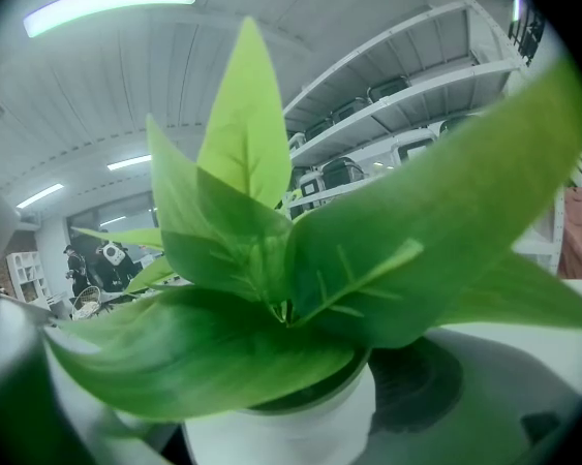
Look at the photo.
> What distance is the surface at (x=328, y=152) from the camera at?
around 1.44 m
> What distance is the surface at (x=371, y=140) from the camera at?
around 1.28 m
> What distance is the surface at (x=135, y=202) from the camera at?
around 2.97 m
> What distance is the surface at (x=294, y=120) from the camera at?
around 1.41 m
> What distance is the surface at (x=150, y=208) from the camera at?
around 3.23 m
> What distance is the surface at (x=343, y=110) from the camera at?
around 0.97 m
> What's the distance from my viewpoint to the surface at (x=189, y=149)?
around 2.71 m
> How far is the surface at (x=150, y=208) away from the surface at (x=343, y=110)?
around 4.71 m
